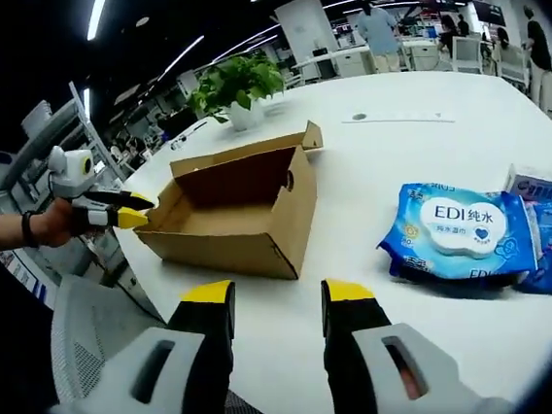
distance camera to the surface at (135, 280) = 1624mm
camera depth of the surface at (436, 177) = 239mm
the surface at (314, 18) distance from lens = 3447mm
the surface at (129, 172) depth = 4192mm
